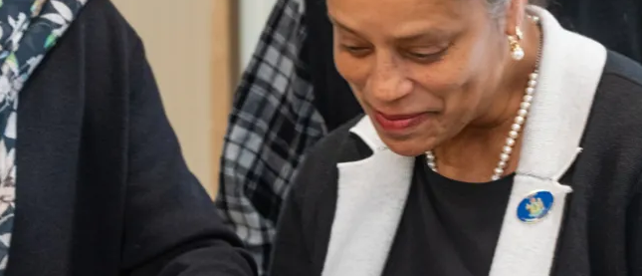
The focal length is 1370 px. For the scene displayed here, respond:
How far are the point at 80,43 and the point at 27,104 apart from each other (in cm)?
10

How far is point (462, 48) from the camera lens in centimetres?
141

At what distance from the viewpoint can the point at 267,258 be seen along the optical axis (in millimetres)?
2198

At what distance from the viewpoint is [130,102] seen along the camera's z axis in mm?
1798

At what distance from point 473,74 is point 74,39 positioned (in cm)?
58

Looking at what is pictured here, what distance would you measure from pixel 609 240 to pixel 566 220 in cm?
5

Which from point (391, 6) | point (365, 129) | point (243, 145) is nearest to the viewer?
point (391, 6)

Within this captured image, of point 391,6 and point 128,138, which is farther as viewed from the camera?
point 128,138

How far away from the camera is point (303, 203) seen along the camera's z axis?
1.71 meters

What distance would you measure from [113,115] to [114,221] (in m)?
0.14

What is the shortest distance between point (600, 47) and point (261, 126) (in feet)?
2.44

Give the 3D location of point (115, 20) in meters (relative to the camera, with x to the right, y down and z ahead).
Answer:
(-0.27, -0.16, 1.81)

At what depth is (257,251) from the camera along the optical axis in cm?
218

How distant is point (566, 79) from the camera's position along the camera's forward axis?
59.0 inches

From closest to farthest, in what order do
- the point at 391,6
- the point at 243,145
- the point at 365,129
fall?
the point at 391,6 → the point at 365,129 → the point at 243,145

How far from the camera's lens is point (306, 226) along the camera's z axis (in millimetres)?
1700

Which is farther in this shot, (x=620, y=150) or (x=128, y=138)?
(x=128, y=138)

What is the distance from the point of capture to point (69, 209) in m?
1.74

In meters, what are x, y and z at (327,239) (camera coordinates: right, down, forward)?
(0.01, 0.12, 1.66)

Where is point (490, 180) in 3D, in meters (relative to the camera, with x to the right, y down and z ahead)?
(0.19, 0.05, 1.54)

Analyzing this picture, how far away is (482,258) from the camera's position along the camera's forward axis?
1526 mm

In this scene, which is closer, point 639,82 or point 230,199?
point 639,82

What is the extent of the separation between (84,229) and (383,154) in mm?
418
